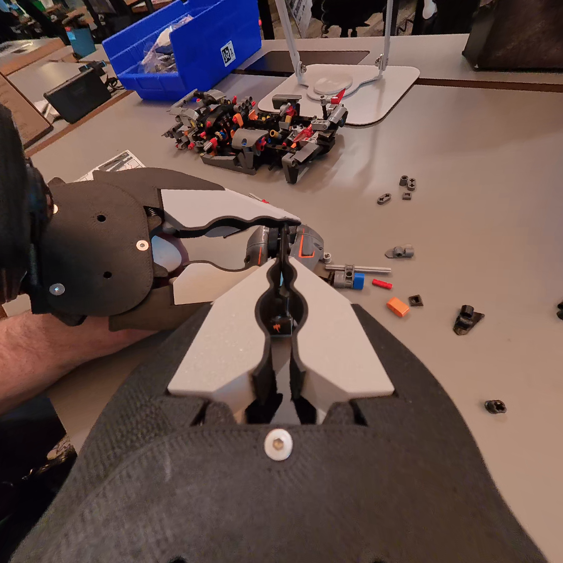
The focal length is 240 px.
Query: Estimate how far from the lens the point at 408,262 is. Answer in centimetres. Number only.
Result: 20.6
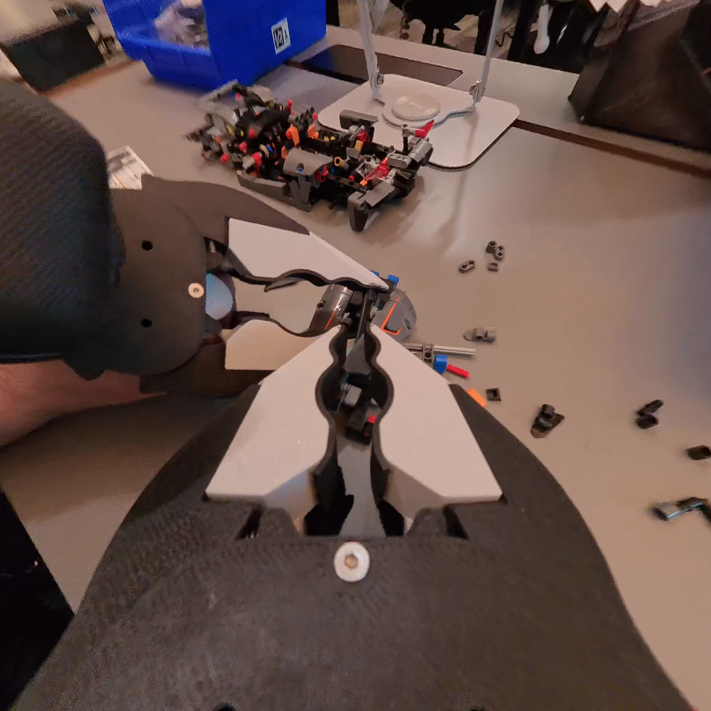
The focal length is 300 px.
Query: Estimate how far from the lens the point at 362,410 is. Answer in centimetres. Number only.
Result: 19.1
